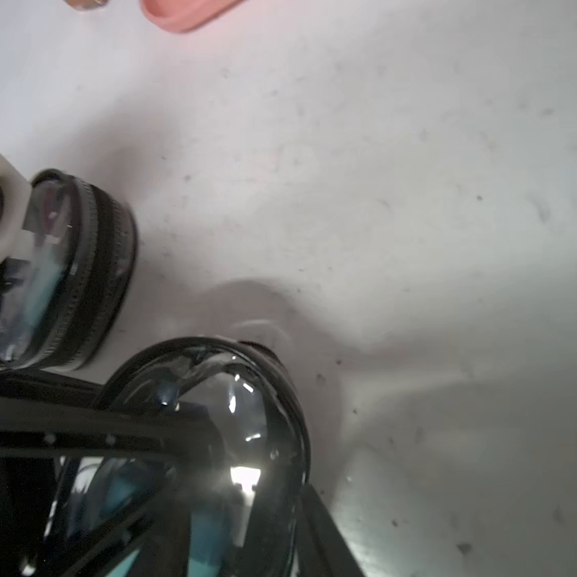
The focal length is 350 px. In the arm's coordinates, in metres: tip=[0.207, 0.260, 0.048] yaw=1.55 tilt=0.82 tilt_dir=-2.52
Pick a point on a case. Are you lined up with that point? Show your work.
Case: pixel (248, 427)
Going straight down, the gripper lands at: (264, 491)
Gap right in the picture: about -0.005 m
Gap up in the picture: about 0.017 m
Picture right, in the arm's axes = (cos(yaw), sin(yaw)) = (cos(1.55), sin(1.55)) = (0.021, 1.000)
Picture up, in the arm's axes = (-sin(yaw), cos(yaw)) = (-1.000, 0.021)
Move = gap right * picture right + gap up * picture up = -0.005 * (0.021, 1.000) + 0.017 * (-1.000, 0.021) = (-0.017, -0.005) m
New position = tip + move = (0.207, 0.260) + (-0.017, -0.005) = (0.190, 0.255) m
Length of the move = sqrt((-0.017)^2 + (-0.005)^2) = 0.018 m
Lined up (within 0.02 m)? 0.018 < 0.02, so yes
